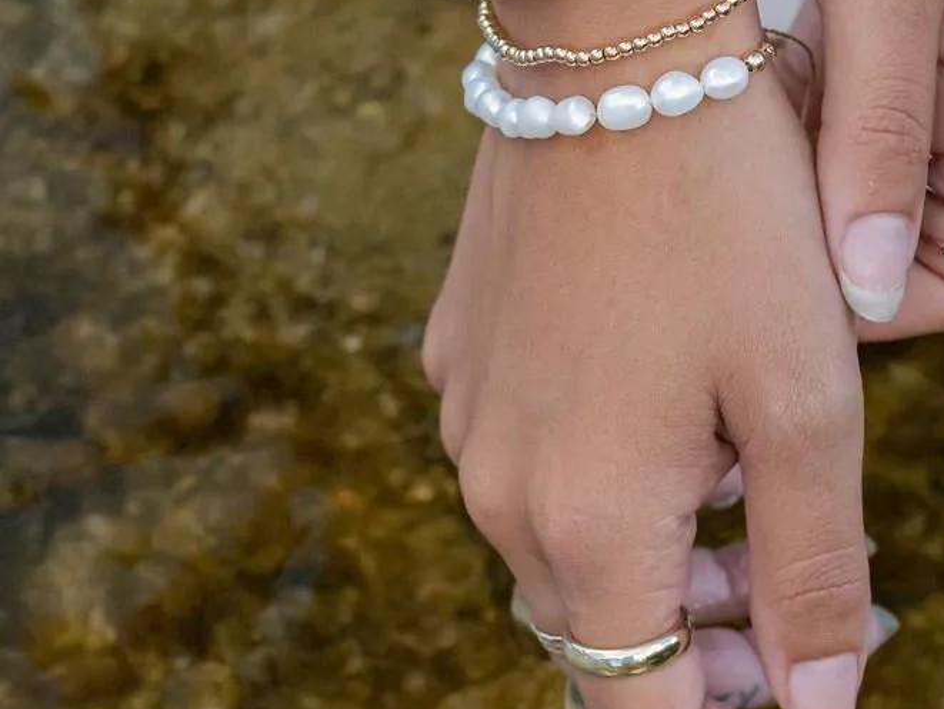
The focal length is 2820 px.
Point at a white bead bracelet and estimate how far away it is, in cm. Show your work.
Position in the image: (611, 103)
Opposite edges: (466, 110), (767, 63)
Span in pixels = sqrt((767 - 466)**2 + (110 - 63)**2) = 305 px
True span ~ 5.7 cm
Distance from the camera = focal length * true span / span in pixels = 2820 * 5.7 / 305 = 52.7 cm
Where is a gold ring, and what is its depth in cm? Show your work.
Position in the image: (629, 653)
Opposite edges: (566, 663), (689, 643)
Span in pixels = sqrt((689 - 566)**2 + (663 - 643)**2) = 125 px
True span ~ 2.4 cm
Distance from the camera = focal length * true span / span in pixels = 2820 * 2.4 / 125 = 54.1 cm
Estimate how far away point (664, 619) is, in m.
0.541
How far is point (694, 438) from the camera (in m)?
0.535
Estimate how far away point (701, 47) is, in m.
0.535
